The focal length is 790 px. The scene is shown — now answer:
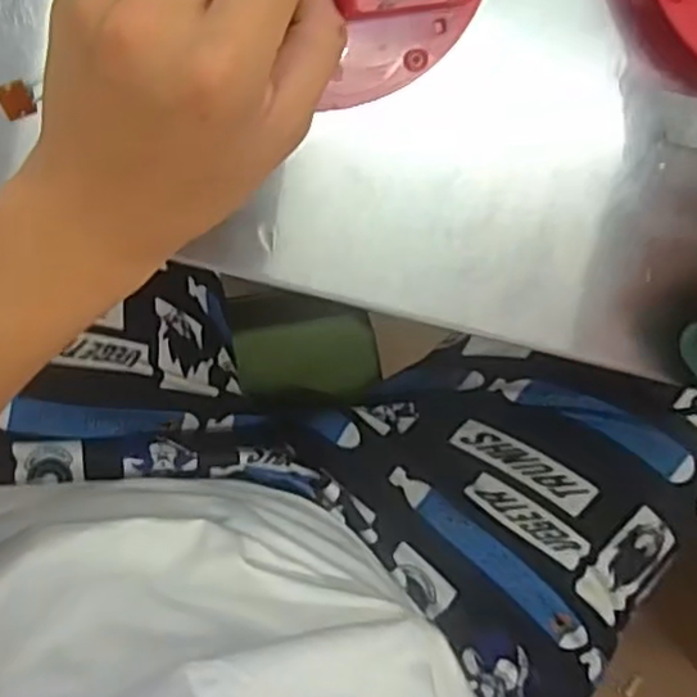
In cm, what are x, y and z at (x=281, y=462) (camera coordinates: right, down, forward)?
(-4.4, 6.3, 47.8)

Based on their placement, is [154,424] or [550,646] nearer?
[154,424]

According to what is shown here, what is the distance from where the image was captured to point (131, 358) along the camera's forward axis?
1.477 ft

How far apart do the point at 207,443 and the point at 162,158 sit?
0.974 feet

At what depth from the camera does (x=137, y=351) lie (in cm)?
45.1

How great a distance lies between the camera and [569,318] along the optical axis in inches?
13.19

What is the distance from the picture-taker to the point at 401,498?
1.701 feet

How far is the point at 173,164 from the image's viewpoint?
0.228 m

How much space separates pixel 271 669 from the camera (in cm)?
32.9

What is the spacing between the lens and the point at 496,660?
1.669ft

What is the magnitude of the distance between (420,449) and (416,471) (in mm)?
14

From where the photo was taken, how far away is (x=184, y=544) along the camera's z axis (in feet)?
1.263

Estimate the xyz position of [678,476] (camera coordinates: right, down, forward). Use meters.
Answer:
(0.174, 0.064, 0.516)

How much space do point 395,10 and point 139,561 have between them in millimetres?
269

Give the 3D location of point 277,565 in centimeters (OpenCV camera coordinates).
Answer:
(-3.7, 9.6, 38.5)

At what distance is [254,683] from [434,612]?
0.204 metres

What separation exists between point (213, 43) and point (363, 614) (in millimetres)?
272

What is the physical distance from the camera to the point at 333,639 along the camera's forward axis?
0.360 m

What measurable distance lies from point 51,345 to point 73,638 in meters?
0.160

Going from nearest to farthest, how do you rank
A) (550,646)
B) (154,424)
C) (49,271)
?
(49,271) < (154,424) < (550,646)

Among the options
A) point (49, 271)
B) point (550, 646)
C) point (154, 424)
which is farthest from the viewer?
point (550, 646)

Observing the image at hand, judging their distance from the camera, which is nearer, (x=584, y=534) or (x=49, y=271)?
(x=49, y=271)
